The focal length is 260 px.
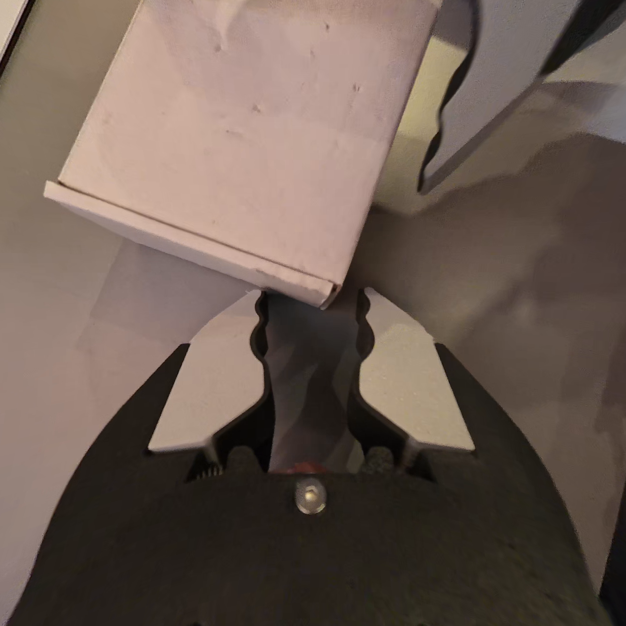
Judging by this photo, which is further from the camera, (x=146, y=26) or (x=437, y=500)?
(x=146, y=26)

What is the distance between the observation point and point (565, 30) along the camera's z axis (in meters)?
0.064

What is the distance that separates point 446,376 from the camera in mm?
78

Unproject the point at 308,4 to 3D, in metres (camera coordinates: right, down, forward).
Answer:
(-0.002, -0.114, 0.097)

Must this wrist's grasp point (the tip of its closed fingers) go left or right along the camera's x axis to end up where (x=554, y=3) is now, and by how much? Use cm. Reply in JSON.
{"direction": "right", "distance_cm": 5.7}

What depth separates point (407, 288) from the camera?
0.154 metres

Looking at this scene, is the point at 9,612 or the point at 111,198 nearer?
the point at 111,198

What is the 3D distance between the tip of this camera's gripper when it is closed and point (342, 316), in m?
0.022

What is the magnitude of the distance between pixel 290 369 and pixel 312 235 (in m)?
0.079

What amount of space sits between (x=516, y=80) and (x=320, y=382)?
0.138 meters

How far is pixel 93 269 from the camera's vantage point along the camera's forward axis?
0.456 ft

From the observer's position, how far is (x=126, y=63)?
92mm

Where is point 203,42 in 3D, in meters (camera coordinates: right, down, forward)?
(-0.039, -0.097, 0.094)

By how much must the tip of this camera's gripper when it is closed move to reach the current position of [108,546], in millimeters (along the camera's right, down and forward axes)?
(-34, 49, -100)

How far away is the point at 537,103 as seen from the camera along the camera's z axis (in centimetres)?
16.7

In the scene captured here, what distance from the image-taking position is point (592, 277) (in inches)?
6.43

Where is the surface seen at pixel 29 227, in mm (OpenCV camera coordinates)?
(-148, -45, 137)

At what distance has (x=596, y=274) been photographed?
0.164 m

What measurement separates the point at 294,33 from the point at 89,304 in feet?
0.503

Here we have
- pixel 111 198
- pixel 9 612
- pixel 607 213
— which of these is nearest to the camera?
pixel 111 198

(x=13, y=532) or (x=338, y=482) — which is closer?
(x=338, y=482)

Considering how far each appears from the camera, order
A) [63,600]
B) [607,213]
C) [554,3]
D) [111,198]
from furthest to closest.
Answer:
[607,213] > [111,198] > [554,3] > [63,600]

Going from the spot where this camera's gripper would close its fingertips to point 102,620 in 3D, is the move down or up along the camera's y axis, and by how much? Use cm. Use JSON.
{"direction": "down", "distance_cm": 5.3}

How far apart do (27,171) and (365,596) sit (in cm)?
22.1

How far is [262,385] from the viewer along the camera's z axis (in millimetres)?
75

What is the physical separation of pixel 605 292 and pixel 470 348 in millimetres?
96

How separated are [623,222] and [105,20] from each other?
332mm
